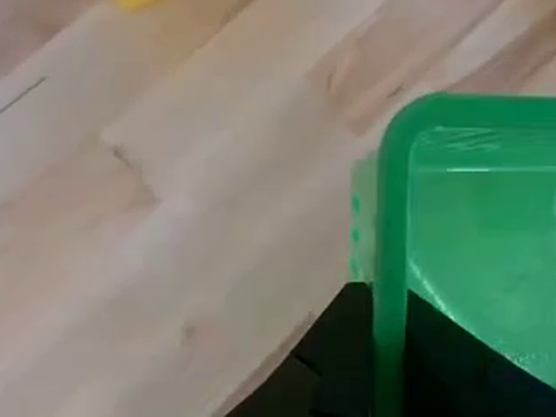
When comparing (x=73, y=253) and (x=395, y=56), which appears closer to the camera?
(x=73, y=253)

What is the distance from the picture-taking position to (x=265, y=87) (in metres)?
0.288

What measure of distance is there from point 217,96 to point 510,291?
17.6 centimetres

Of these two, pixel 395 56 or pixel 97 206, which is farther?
pixel 395 56

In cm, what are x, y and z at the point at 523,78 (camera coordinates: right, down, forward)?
(14.1, -7.5, 31.0)

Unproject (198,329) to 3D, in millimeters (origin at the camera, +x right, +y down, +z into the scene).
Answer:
(-37, 58, 271)

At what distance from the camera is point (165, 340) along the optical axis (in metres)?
0.268

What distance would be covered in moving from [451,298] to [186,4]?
0.203 meters

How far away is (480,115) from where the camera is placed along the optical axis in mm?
78

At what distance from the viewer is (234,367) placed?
10.68 inches

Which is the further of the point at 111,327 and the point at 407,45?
the point at 407,45

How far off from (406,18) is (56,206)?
203mm

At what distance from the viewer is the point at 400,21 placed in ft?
0.993

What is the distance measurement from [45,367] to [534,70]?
0.298 m

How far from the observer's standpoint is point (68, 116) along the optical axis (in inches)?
10.78

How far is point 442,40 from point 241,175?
13.5 cm

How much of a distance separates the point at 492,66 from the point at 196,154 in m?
0.172

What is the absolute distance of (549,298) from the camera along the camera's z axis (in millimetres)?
166

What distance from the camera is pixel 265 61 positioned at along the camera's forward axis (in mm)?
290

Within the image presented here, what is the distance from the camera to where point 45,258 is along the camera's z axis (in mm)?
266

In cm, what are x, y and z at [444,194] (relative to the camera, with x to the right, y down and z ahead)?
(4.9, -0.4, 16.1)
